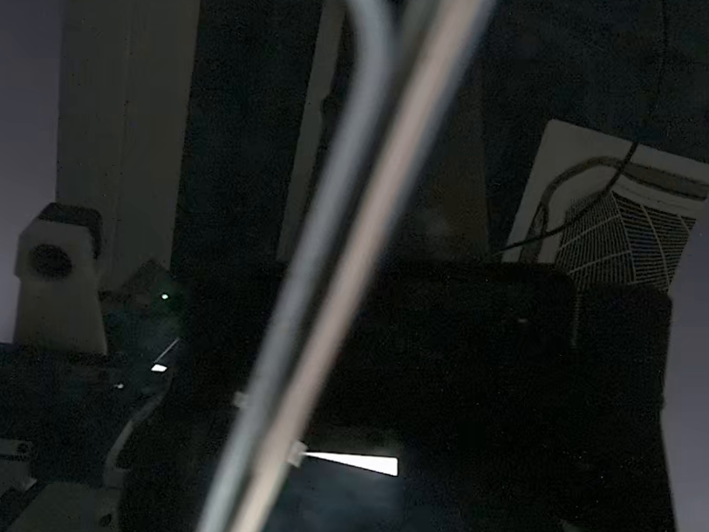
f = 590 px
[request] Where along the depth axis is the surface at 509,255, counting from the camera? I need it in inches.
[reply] 3.8 inches from the camera.
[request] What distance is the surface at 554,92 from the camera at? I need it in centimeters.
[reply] Roughly 8.9 centimeters.
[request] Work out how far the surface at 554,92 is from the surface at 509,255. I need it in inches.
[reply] Roughly 1.0 inches.
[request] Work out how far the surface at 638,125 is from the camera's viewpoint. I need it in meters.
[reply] Around 0.088 meters.
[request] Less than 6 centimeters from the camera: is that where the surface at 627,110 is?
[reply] No
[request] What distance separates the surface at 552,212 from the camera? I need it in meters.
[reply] Depth: 0.095 meters.
